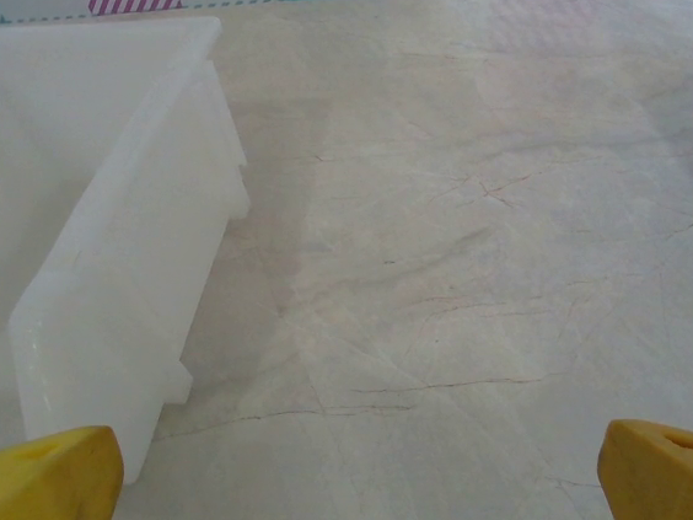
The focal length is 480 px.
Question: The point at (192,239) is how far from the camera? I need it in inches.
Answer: ~7.3 in.

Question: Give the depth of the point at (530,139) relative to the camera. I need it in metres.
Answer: ~0.242 m.

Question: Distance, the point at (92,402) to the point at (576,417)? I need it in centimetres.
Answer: ~14.4 cm.

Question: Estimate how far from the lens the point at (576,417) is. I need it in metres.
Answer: ~0.153 m.

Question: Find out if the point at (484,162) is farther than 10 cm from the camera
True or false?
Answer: True.

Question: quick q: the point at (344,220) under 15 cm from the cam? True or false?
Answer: False.

